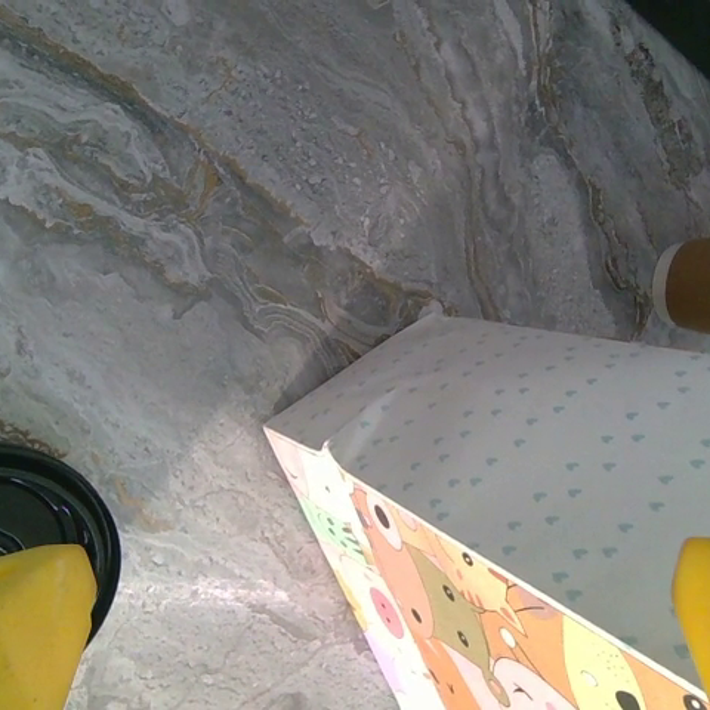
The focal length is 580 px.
Lining my fingers up with the bag located at (x=556, y=472) takes a sideways move of 2.0 inches right.
The gripper's remaining advance to be level with the bag located at (x=556, y=472) is 2.5 inches.
